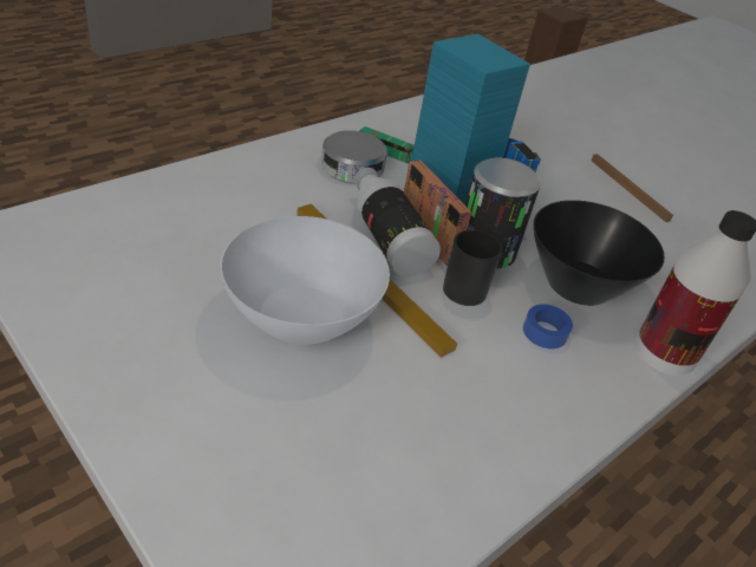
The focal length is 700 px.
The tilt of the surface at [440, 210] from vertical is 0 degrees.
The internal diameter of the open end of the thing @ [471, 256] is 4.7 centimeters.
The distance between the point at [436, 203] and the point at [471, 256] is 10.5 centimeters.
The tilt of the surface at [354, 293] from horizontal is 53 degrees.
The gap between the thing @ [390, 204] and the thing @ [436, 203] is 0.6 centimeters.
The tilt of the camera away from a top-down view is 49 degrees.
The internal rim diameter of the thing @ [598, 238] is 14.2 centimeters.
